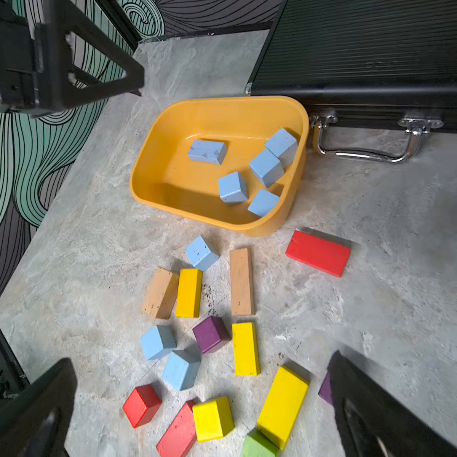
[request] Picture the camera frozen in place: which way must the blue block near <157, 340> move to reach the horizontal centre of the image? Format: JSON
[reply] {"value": "right"}
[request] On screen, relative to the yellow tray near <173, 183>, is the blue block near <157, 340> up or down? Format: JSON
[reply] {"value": "down"}
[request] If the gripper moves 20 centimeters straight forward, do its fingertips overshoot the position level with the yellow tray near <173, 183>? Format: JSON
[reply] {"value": false}
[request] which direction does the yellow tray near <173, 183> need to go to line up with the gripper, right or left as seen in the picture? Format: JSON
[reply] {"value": "right"}
